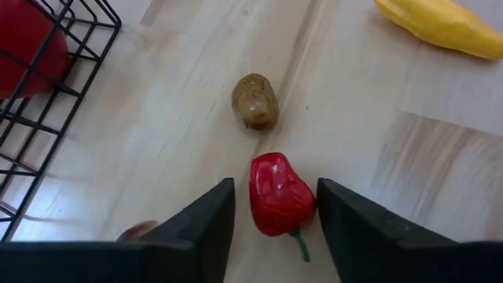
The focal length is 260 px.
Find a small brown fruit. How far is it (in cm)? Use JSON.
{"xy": [255, 100], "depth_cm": 12.1}
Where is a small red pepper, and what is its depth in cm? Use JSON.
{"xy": [280, 199], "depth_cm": 9.8}
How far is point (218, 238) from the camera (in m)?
0.08
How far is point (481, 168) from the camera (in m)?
0.10
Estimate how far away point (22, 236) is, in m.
0.15
